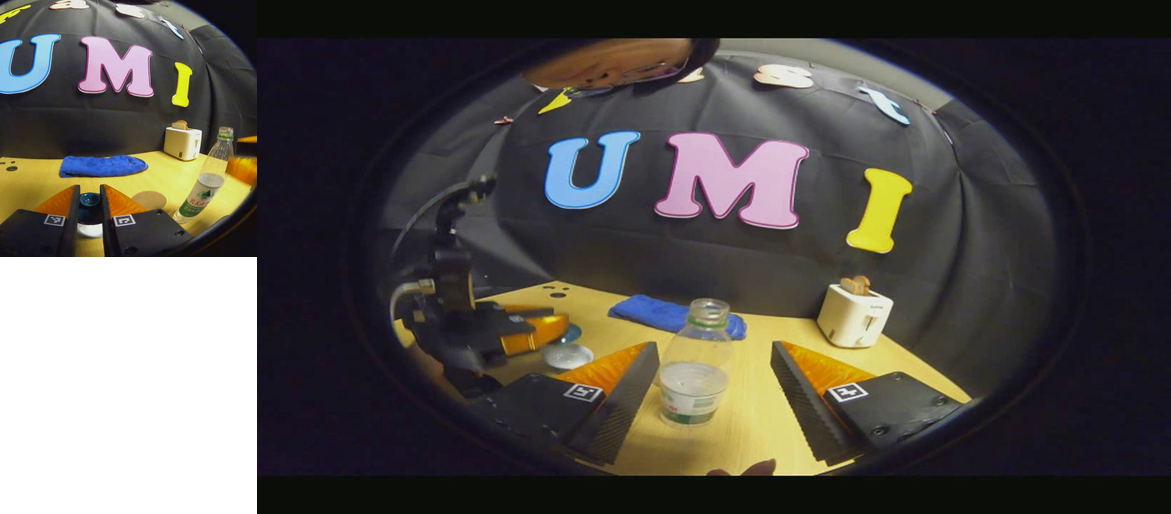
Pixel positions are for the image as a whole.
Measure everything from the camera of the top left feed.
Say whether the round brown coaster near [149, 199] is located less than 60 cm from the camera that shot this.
Yes.

